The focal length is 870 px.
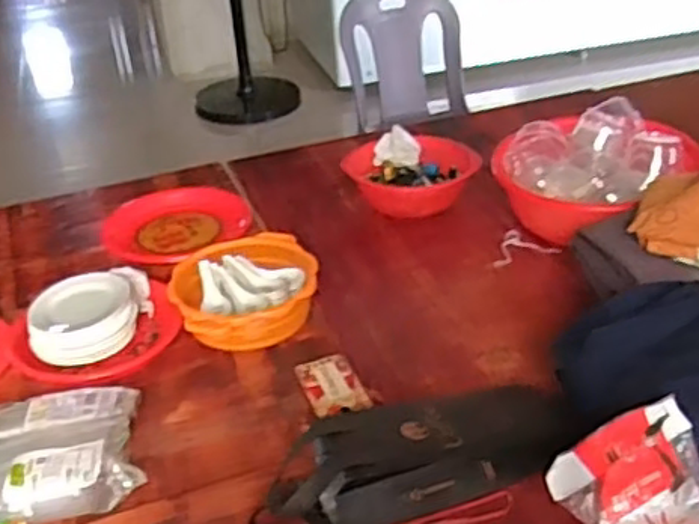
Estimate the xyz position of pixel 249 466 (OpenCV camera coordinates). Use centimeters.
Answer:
(-12.3, 25.0, 106.9)

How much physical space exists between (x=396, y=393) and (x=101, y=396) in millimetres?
384

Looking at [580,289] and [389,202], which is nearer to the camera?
[580,289]

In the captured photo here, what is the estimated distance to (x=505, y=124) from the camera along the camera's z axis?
2.048 metres

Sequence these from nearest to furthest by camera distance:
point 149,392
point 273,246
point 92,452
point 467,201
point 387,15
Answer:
point 92,452, point 149,392, point 273,246, point 467,201, point 387,15

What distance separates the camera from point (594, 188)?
4.542ft

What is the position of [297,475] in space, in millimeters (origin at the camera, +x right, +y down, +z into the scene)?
(-58, 240, 982)

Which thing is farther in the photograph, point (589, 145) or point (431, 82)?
point (431, 82)

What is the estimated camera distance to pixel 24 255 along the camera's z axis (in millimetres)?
1561

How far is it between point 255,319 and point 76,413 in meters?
0.283

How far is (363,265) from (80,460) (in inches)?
22.94

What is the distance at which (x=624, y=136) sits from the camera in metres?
1.495

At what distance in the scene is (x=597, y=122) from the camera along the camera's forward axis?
1.525 metres

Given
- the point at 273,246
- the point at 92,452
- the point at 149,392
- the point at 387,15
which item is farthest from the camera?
the point at 387,15

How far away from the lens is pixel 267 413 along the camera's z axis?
45.51 inches

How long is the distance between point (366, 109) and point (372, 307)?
4.159 ft

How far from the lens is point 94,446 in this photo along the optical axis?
1.018 meters

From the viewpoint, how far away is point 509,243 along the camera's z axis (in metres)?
1.485

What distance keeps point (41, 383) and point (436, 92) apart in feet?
5.041

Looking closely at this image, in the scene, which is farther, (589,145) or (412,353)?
(589,145)

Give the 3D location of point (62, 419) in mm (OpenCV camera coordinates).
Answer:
(-357, 196, 1092)

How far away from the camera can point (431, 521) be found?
1.002 metres

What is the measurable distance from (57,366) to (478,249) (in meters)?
0.700
